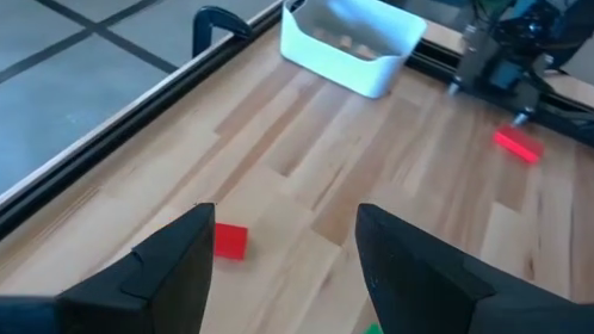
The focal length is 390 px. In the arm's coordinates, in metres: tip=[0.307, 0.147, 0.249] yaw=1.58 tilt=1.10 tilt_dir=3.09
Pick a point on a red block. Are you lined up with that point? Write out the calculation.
Red block: pixel (231, 235)
Spot straight below the gripper: below the picture
Offset right in the picture ≈ -0.008 m
Offset up in the picture ≈ 0.145 m
Picture right, in the arm's axes = (cos(yaw), sin(yaw)) = (cos(1.58), sin(1.58)) = (-0.009, 1.000)
Picture up, in the arm's axes = (-sin(yaw), cos(yaw)) = (-1.000, -0.009)
Move = offset right · picture right + offset up · picture up = -0.008 · (-0.009, 1.000) + 0.145 · (-1.000, -0.009) = (-0.145, -0.009) m
Goal = tip + move = (0.307, 0.147) + (-0.145, -0.009) = (0.162, 0.138) m
Distance to move = √((-0.145)² + (-0.009)²) = 0.145 m
Lined up (within 0.02 m)? 0.145 ≥ 0.02, so no
